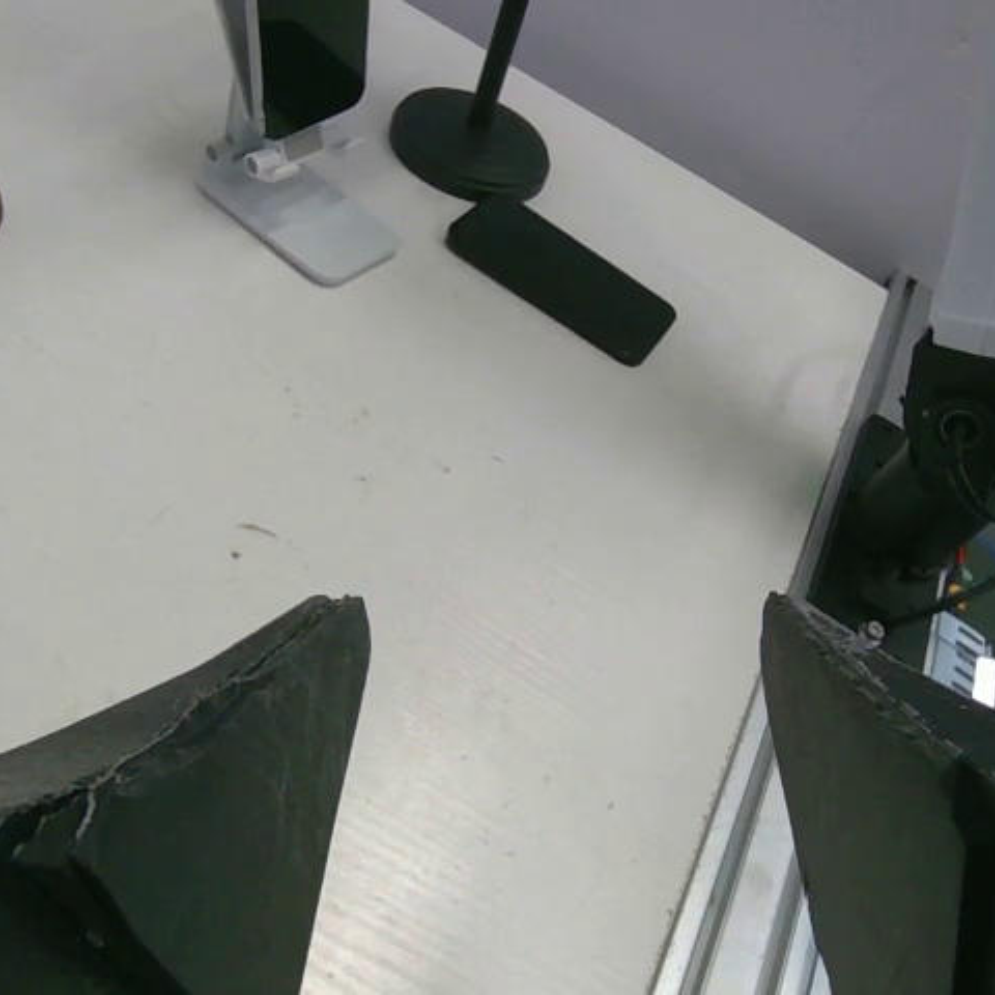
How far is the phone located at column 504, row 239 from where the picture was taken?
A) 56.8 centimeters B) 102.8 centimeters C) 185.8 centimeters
A) 56.8 centimeters
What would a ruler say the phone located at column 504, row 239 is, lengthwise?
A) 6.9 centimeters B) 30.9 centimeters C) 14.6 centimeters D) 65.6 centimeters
C) 14.6 centimeters
